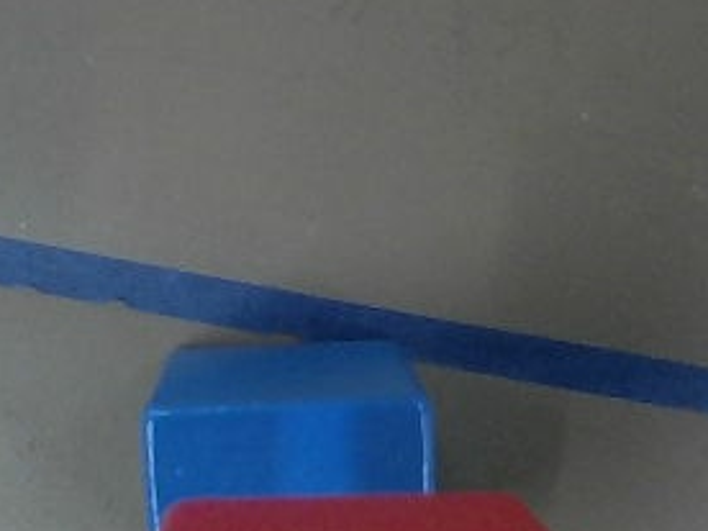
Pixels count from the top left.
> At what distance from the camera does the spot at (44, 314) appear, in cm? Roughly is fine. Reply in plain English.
The z-distance from the camera to the spot at (44, 314) is 24 centimetres.
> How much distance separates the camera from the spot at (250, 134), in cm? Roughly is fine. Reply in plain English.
The spot at (250, 134) appears at a camera distance of 24 centimetres.
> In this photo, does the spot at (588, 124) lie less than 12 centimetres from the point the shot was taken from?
No
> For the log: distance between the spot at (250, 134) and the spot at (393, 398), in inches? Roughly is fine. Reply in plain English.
The distance of the spot at (250, 134) from the spot at (393, 398) is about 3 inches.
